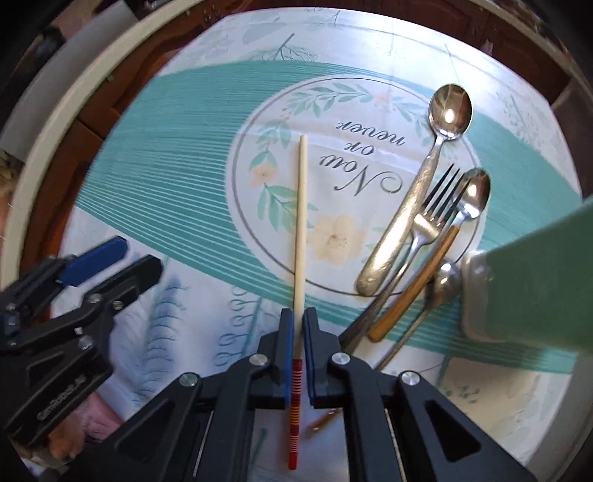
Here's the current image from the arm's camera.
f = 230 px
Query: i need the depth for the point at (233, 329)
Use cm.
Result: About 13.6cm
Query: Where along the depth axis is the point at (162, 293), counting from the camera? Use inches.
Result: About 5.8in
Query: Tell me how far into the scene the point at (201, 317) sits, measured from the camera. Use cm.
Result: About 14.0cm
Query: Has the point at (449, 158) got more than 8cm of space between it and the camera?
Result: Yep
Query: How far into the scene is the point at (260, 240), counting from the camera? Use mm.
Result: About 144mm
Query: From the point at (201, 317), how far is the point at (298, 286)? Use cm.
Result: About 7.0cm
